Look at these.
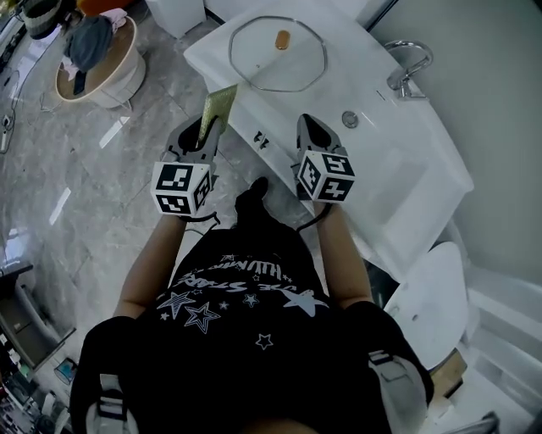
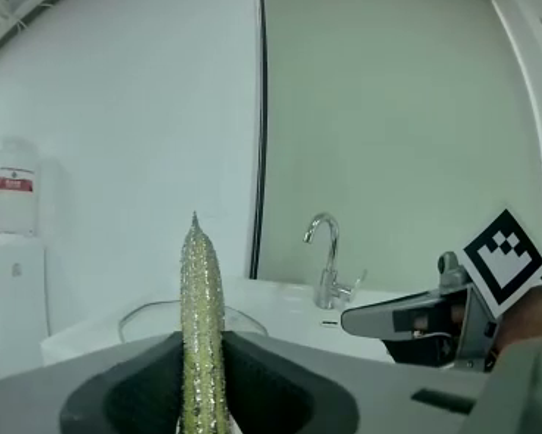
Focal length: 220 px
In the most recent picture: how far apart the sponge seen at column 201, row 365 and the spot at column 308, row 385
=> Around 48 mm
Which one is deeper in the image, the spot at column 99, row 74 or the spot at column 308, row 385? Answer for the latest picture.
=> The spot at column 99, row 74
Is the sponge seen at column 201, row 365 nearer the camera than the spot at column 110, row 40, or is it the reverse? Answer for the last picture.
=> The sponge seen at column 201, row 365
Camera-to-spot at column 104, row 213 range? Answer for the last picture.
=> Around 724 mm
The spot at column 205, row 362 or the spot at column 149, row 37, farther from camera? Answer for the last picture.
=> The spot at column 149, row 37
